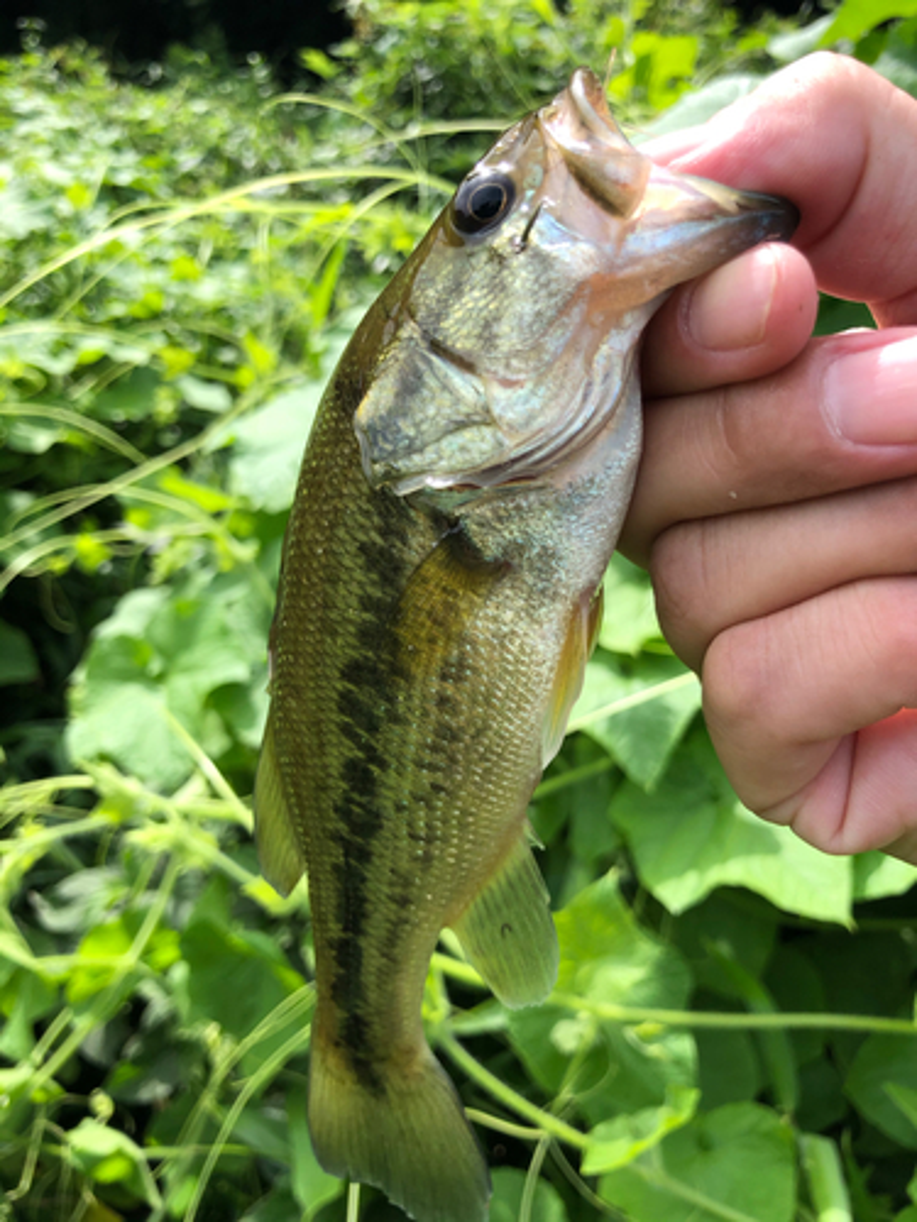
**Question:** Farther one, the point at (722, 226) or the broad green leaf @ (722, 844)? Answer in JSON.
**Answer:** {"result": "broad green leaf @ (722, 844)"}

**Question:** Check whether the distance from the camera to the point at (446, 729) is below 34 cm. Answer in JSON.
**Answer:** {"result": true}

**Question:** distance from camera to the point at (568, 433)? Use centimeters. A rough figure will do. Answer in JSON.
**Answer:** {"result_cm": 14}

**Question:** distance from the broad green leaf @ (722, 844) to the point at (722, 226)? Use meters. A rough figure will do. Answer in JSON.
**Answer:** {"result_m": 0.12}

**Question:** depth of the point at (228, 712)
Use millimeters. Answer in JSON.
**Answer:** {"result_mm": 266}

